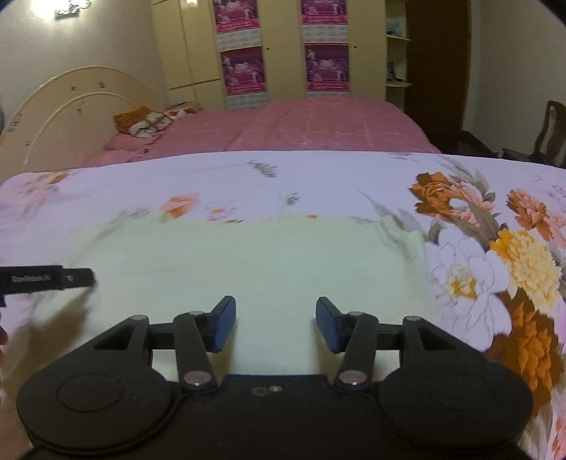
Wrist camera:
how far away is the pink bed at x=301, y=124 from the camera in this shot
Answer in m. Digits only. 1.274
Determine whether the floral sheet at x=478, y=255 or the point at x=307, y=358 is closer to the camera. point at x=307, y=358
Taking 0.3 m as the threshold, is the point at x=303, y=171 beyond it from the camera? Yes
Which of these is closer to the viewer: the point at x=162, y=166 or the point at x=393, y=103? point at x=162, y=166
